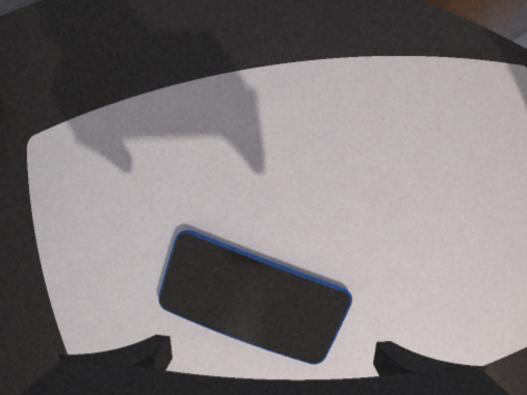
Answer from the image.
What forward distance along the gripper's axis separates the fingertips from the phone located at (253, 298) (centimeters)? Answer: Approximately 11.3 centimeters.
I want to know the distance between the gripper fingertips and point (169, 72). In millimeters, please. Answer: Distance is 238 millimeters.
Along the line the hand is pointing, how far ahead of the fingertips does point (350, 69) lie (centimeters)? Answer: 12.0 centimeters or so.
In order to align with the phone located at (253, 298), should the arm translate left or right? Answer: Left!
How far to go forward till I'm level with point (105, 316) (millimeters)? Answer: Close to 124 millimeters.
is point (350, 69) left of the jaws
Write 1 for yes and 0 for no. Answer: 0
